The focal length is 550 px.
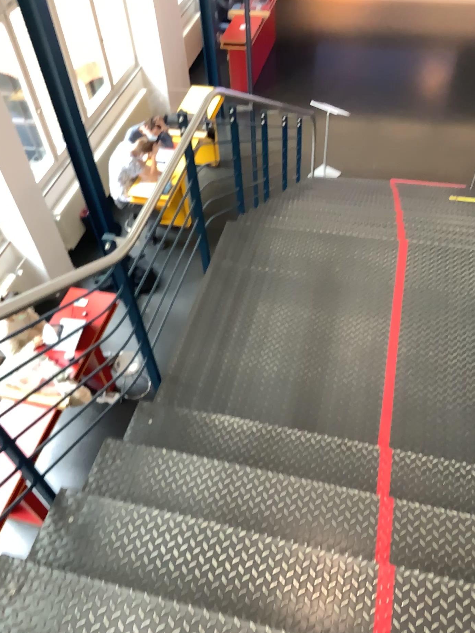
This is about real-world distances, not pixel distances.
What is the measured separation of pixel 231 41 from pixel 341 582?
3.59 meters

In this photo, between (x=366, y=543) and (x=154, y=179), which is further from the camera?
(x=154, y=179)

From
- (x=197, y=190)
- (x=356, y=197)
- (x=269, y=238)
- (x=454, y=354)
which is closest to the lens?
(x=454, y=354)

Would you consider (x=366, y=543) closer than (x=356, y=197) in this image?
Yes

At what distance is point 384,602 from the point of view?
1.61 meters

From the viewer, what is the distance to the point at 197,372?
2.84 metres

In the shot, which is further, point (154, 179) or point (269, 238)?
point (269, 238)

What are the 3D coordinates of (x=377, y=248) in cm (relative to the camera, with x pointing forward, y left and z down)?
(343, -87, -42)

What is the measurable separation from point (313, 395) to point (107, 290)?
113cm

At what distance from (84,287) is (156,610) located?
3.89 feet

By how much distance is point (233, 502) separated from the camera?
6.70 feet

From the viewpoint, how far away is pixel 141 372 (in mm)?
2614

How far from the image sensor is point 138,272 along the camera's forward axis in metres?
2.47

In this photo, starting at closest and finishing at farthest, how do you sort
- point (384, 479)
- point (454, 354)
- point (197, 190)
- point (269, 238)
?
point (384, 479) < point (454, 354) < point (197, 190) < point (269, 238)

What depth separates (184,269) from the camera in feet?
10.3

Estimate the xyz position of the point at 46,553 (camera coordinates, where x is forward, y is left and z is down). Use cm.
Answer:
(175, 61, 76)

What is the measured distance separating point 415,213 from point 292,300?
67.6 inches

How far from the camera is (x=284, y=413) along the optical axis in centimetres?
265

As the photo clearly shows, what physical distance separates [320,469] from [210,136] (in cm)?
218

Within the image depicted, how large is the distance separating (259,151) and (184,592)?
3.39 metres

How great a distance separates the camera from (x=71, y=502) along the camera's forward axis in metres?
1.94

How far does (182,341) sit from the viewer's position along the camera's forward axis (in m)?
3.00

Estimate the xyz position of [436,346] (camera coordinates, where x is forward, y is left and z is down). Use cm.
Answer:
(286, -103, 16)
